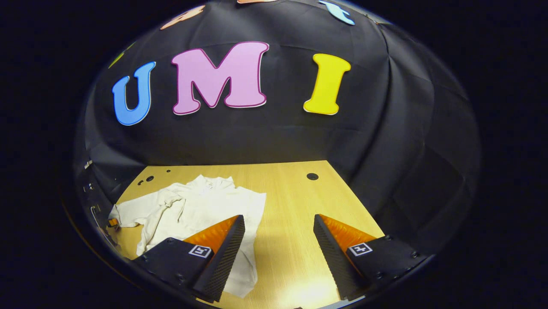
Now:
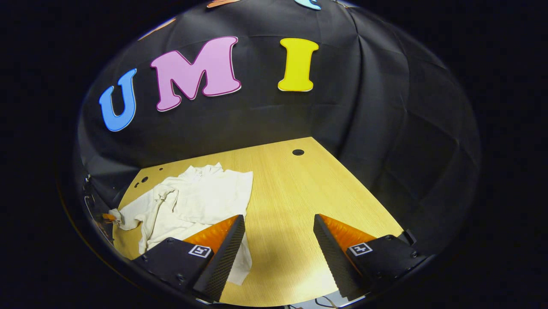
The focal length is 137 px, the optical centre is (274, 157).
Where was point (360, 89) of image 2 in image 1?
[382, 116]
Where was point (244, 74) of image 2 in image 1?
[271, 88]
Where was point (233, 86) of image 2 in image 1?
[257, 100]
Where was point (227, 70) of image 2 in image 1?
[253, 81]
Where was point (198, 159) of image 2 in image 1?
[208, 168]
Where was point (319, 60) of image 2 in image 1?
[348, 82]
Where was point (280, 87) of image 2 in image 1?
[305, 108]
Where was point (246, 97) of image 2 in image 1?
[269, 113]
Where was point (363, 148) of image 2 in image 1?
[375, 176]
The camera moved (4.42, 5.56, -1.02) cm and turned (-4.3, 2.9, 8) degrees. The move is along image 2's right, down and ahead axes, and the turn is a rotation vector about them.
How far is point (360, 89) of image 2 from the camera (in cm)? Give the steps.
Match in image 1: (382, 116)
Lens distortion: too large to triangulate
Depth by eye ≈ 57.3 cm
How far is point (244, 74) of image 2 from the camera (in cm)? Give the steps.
Match in image 1: (271, 88)
Lens distortion: too large to triangulate
Depth by eye ≈ 44.8 cm
